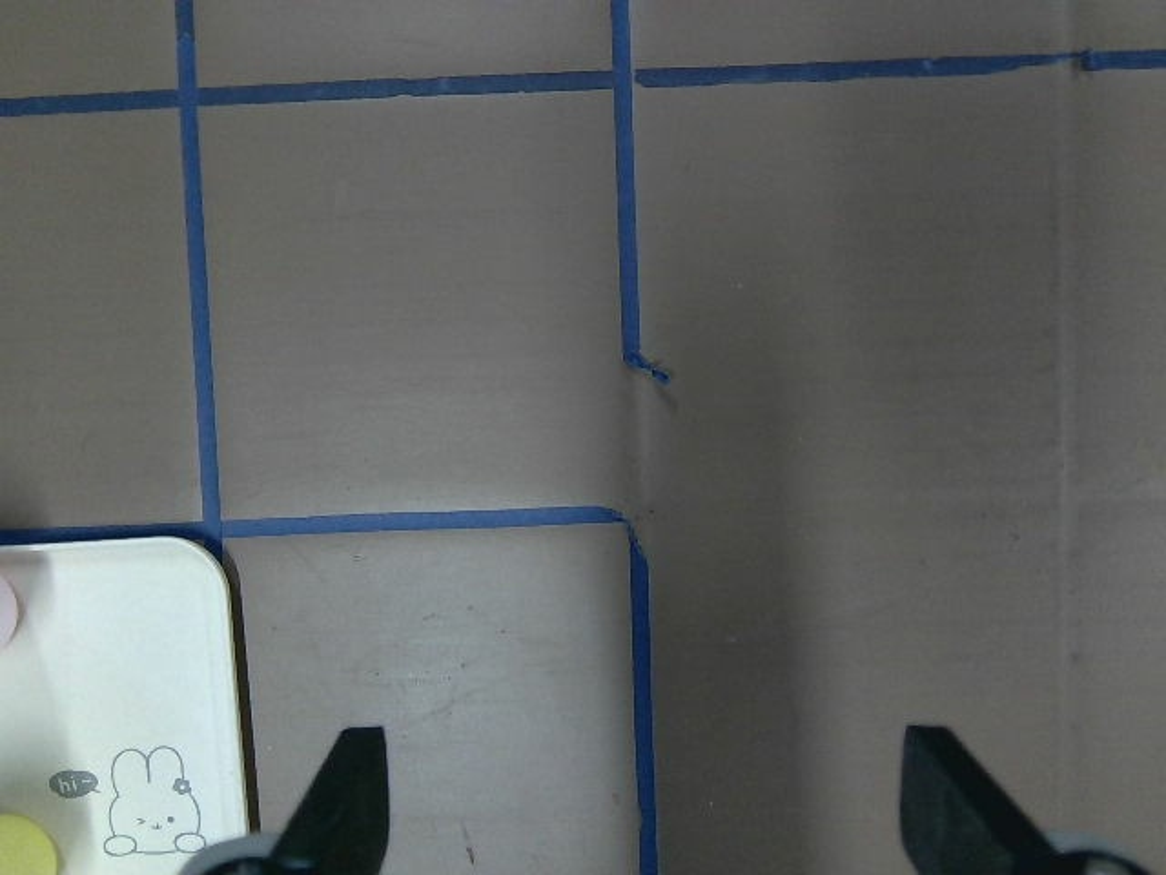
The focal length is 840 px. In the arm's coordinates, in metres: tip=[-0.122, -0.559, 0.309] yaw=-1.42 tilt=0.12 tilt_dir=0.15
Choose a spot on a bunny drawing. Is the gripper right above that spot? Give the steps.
Bunny drawing: pixel (155, 819)
Going straight down, the gripper lands at: (615, 543)
Gap right in the image ≈ -0.268 m
Gap up in the image ≈ -0.154 m
Image right, in the arm's axes = (cos(yaw), sin(yaw)) = (cos(-1.42), sin(-1.42)) = (0.150, -0.989)
Image up, in the arm's axes = (-sin(yaw), cos(yaw)) = (0.989, 0.150)
Move = gap right × image right + gap up × image up = -0.268 × (0.150, -0.989) + (-0.154) × (0.989, 0.150) = (-0.193, 0.242) m
New position = tip + move = (-0.122, -0.559) + (-0.193, 0.242) = (-0.315, -0.317) m
Length of the move = √((-0.193)² + 0.242²) = 0.310 m
Lined up (within 0.02 m)? 0.310 ≥ 0.02, so no
